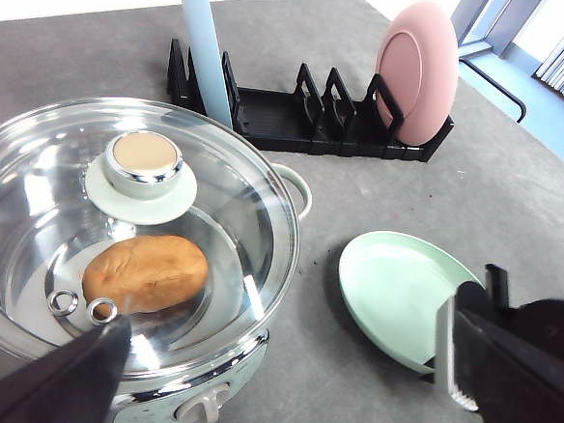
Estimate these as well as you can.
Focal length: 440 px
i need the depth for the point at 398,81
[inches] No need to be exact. I'd estimate 25 inches.
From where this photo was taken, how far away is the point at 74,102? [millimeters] Depth: 369 millimeters.
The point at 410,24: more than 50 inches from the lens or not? no
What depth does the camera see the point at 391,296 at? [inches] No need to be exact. About 20 inches from the camera.
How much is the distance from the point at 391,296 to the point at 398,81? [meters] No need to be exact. Just about 0.32 meters.
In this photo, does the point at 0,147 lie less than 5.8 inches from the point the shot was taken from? no
